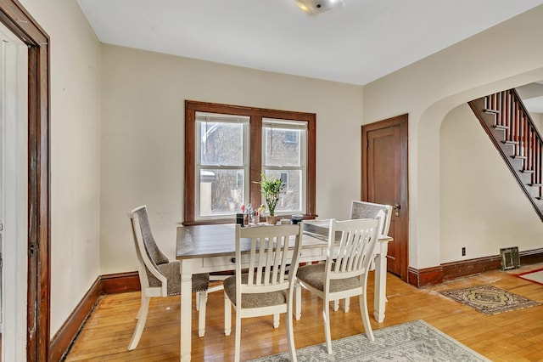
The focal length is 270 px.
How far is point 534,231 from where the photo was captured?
13.7 ft

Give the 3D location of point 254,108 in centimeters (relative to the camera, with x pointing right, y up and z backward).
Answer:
(-23, 94, -354)

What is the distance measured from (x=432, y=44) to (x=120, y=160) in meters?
3.55

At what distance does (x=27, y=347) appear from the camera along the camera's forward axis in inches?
62.0

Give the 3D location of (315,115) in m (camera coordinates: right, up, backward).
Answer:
(0.62, 0.92, -3.87)

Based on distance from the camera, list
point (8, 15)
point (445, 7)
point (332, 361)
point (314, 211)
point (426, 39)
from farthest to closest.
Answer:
point (314, 211) → point (426, 39) → point (445, 7) → point (332, 361) → point (8, 15)

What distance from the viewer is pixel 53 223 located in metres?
1.83

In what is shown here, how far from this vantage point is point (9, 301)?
5.08ft

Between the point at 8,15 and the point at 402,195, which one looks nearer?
the point at 8,15

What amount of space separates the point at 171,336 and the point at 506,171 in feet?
15.7

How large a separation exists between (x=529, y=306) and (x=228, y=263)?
10.0 ft

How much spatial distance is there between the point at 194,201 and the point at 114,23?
1.94 metres

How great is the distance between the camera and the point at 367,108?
409 cm

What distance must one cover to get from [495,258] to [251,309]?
383 cm

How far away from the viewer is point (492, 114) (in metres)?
3.73

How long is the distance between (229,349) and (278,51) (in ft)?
9.52

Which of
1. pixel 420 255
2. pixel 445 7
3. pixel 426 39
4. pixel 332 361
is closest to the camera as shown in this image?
pixel 332 361

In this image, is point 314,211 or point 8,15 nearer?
point 8,15

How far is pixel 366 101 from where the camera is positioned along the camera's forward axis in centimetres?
411

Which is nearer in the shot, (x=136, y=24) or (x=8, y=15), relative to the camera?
(x=8, y=15)

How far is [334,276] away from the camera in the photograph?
206cm

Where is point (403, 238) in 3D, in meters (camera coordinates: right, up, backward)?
(1.67, -0.72, -3.44)

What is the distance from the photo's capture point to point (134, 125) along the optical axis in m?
3.04
